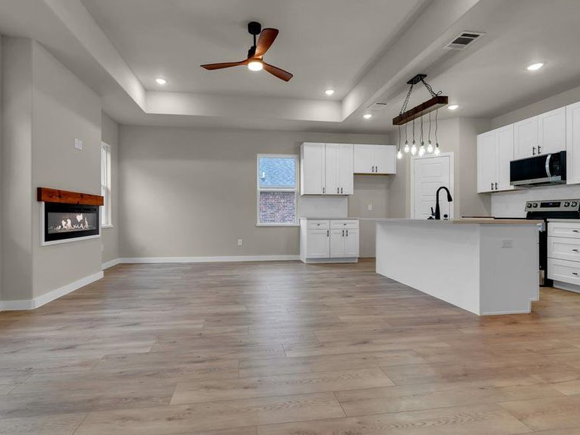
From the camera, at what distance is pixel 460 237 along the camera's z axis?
3.30 m

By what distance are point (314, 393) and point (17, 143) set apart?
363cm

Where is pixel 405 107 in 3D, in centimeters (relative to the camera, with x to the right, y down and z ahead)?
(184, -177, 513)

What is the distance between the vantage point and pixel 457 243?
3353 millimetres

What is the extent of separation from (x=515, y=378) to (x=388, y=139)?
5.98m

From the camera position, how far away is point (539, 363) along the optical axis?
2.10 m

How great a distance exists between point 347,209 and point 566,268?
372cm

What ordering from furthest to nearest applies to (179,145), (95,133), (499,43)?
(179,145)
(95,133)
(499,43)

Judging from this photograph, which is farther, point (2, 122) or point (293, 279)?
point (293, 279)

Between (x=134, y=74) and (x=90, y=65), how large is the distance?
1072 mm

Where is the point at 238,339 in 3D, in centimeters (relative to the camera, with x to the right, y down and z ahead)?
(-40, 94, 244)

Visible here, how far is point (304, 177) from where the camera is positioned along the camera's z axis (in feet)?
21.2

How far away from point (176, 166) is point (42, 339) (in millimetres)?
4433

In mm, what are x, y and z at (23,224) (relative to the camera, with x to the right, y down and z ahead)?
(-2704, 68, 3126)

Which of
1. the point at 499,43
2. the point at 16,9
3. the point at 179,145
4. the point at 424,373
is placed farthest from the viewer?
the point at 179,145

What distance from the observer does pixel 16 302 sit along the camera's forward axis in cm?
312

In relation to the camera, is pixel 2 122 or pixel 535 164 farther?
pixel 535 164

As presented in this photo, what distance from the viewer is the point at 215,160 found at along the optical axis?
255 inches

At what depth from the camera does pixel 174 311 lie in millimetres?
3131

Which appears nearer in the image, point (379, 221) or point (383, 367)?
point (383, 367)

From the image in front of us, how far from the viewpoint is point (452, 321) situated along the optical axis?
2920 millimetres

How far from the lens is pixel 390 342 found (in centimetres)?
242

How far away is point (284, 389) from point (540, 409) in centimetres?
127
